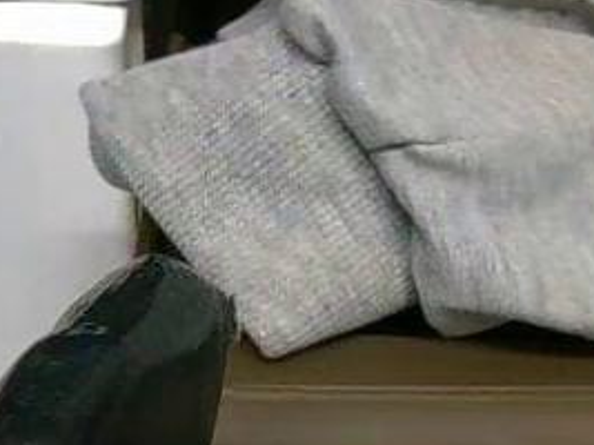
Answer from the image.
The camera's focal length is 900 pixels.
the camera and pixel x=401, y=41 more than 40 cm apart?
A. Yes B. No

B. No

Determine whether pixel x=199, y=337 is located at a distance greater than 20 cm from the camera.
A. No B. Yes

A. No

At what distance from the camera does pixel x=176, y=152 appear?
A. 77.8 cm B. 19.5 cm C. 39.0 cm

B. 19.5 cm

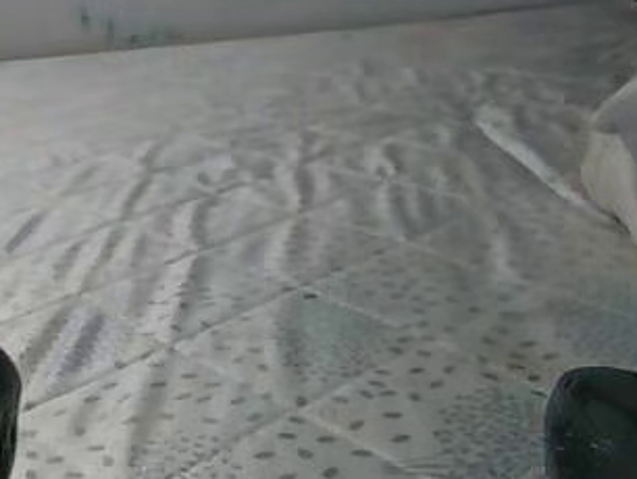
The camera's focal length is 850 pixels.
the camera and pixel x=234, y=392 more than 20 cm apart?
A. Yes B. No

A. Yes

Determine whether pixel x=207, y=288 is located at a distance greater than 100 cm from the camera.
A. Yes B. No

B. No

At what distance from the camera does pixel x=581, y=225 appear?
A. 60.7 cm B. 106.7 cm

A. 60.7 cm

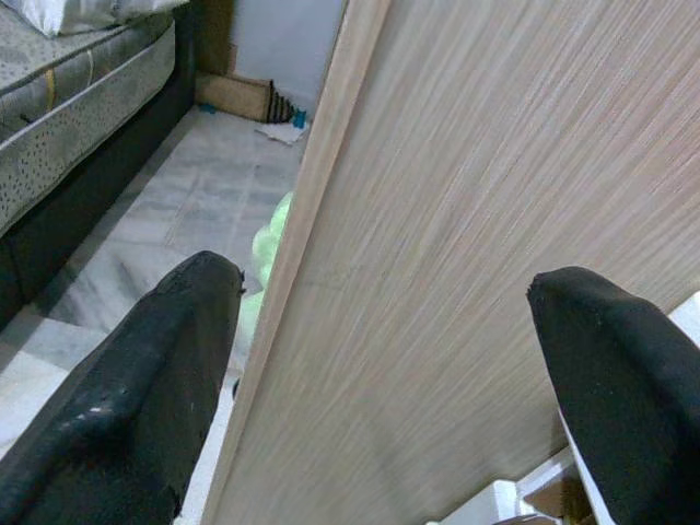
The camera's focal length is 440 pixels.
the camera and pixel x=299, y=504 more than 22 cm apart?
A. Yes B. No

A. Yes

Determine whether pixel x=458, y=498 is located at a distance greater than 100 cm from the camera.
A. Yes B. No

B. No

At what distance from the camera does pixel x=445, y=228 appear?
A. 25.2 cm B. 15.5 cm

A. 25.2 cm

